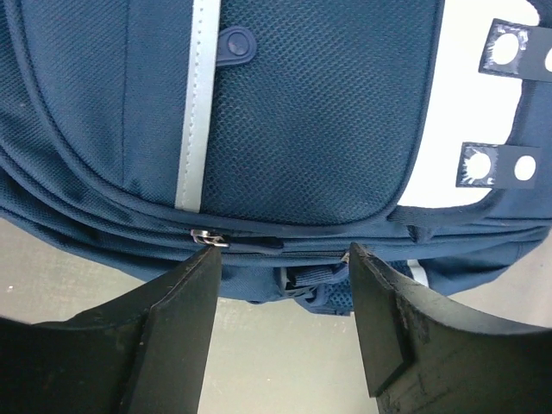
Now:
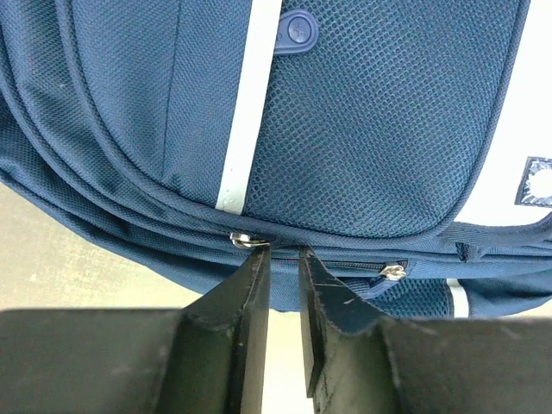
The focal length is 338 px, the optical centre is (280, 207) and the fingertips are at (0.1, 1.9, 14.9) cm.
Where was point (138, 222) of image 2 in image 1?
[105, 228]
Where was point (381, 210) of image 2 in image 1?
[329, 199]
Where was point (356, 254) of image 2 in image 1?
[317, 244]
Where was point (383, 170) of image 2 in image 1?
[327, 163]
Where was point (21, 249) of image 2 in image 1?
out of view
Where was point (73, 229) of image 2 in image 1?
[43, 239]
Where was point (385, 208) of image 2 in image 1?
[331, 197]
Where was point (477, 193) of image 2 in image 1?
[417, 178]
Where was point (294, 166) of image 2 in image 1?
[244, 165]
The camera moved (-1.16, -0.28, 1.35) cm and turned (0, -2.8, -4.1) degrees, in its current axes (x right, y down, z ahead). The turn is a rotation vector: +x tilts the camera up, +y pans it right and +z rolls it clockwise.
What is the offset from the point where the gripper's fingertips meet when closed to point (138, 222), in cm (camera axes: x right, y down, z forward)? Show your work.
In image 1: (105, 228)
Lens distortion: small
Corrected for the turn = (105, 228) rotated by (0, 2.8, 4.1) degrees = (124, 216)
Shift in x = 124 − 138 = -14 px
Pixels from centre = 124 − 280 = -156 px
Depth = (focal length × move right − pixels from centre × move ahead) / shift = (338 × (-1.16) − (-156) × 1.35) / (-14) = (-392.08 − (-210.6)) / (-14) = -181.48 / (-14) = 13.0 cm
Right of the camera = (x − centre x) × depth / focal length = (138 − 280) × 13.0 / 338 = -5.5 cm
Down from the camera = (y − centre y) × depth / focal length = (222 − 207) × 13.0 / 338 = 0.6 cm
From the fingertips = (right, down, depth) − fingertips = (-5.5, 0.6, 13.0) − (0.1, 1.9, 14.9) = (-5.6, -1.3, -1.9) cm
Between the fingers? no
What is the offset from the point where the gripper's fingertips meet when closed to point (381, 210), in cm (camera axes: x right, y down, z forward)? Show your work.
In image 1: (329, 199)
Lens distortion: small
Corrected for the turn = (329, 199) rotated by (0, 2.8, 4.1) degrees = (346, 203)
Shift in x = 346 − 381 = -35 px
Pixels from centre = 346 − 280 = 66 px
Depth = (focal length × move right − pixels from centre × move ahead) / shift = (338 × (-1.16) − 66 × 1.35) / (-35) = (-392.08 − 89.1) / (-35) = -481.18 / (-35) = 13.7 cm
Right of the camera = (x − centre x) × depth / focal length = (381 − 280) × 13.7 / 338 = 4.1 cm
Down from the camera = (y − centre y) × depth / focal length = (210 − 207) × 13.7 / 338 = 0.1 cm
From the fingertips = (right, down, depth) − fingertips = (4.1, 0.1, 13.7) − (0.1, 1.9, 14.9) = (4.0, -1.8, -1.2) cm
Between the fingers? no
